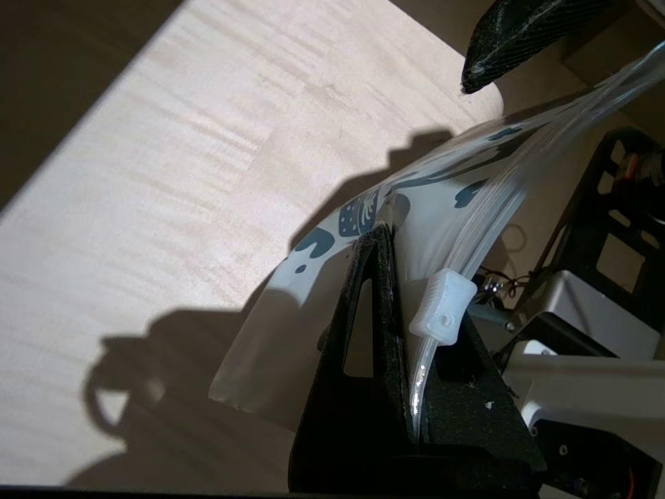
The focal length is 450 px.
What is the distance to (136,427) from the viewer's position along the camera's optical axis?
21.2cm

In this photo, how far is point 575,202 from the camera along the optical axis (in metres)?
0.51

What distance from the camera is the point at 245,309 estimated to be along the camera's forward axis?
0.775ft

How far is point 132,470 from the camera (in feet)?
0.68

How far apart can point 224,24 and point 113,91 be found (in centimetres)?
7.4

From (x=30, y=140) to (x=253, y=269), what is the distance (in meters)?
0.12

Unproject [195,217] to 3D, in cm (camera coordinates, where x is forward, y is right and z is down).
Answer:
(23.8, -7.1, -1.6)

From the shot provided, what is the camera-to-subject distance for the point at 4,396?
0.20 metres

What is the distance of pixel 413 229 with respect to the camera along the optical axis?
10.8cm

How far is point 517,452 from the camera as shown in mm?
72

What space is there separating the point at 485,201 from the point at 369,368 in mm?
42

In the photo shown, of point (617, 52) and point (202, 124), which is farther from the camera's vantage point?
point (617, 52)

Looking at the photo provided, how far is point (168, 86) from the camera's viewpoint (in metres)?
0.25

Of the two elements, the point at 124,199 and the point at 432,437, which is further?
the point at 124,199

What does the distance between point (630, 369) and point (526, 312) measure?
163mm

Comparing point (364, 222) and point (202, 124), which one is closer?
point (364, 222)

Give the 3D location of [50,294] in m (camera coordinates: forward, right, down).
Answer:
(0.213, -0.130, 0.021)

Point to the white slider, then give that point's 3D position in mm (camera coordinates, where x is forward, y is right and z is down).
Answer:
[443, 304], at (83, 21, 10)
